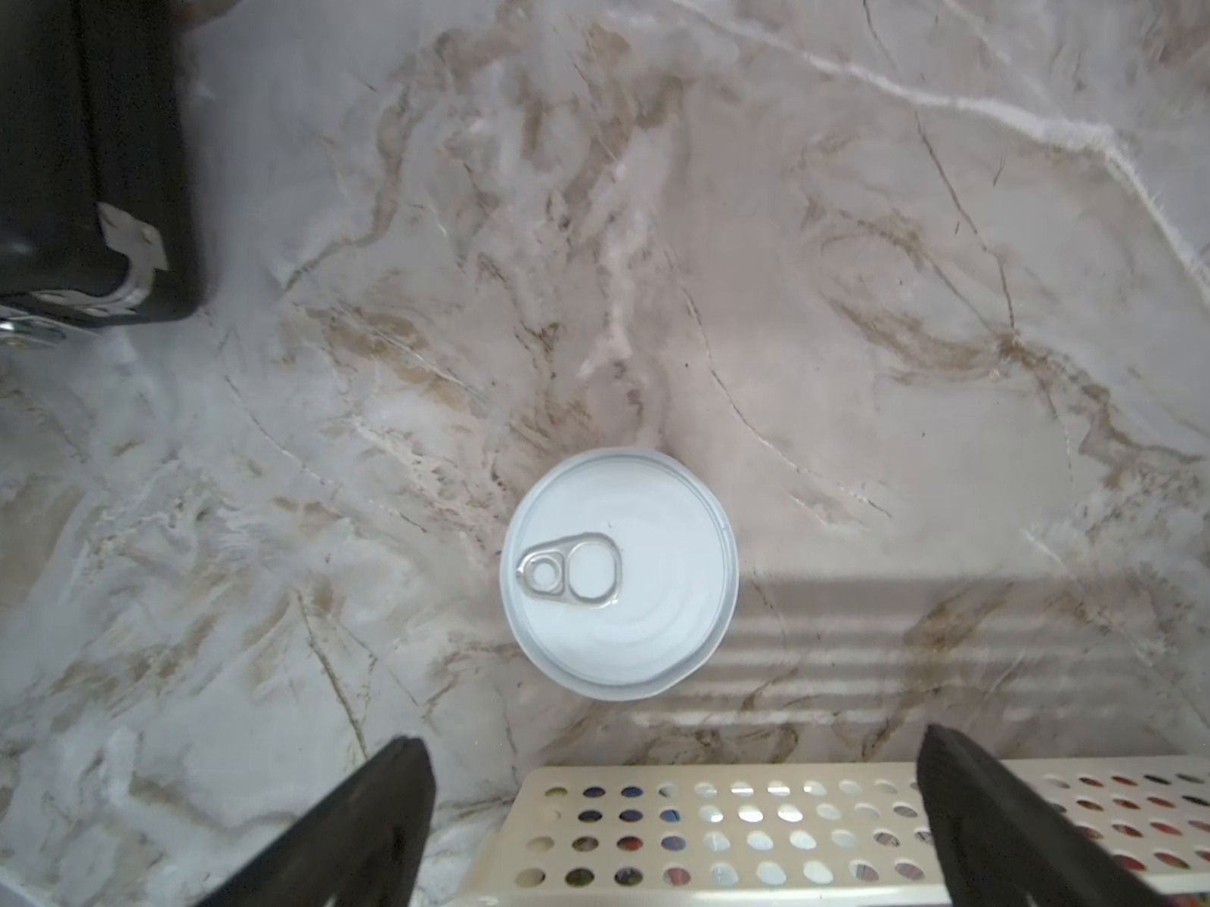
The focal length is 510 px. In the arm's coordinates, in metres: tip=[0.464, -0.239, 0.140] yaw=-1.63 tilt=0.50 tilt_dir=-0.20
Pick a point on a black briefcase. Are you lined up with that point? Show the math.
Black briefcase: pixel (67, 156)
Spot straight below the gripper: (659, 647)
Error right in the picture ≈ -0.184 m
Error up in the picture ≈ 0.144 m
Picture right, in the arm's axes = (cos(yaw), sin(yaw)) = (cos(-1.63), sin(-1.63)) = (-0.059, -0.998)
Picture up, in the arm's axes = (-sin(yaw), cos(yaw)) = (0.998, -0.059)
Move = error right * picture right + error up * picture up = -0.184 * (-0.059, -0.998) + 0.144 * (0.998, -0.059) = (0.155, 0.175) m
Target = tip + move = (0.464, -0.239) + (0.155, 0.175) = (0.619, -0.064) m
Length of the move = sqrt(0.155^2 + 0.175^2) = 0.234 m
Lined up (within 0.02 m)? 0.234 >= 0.02, so no
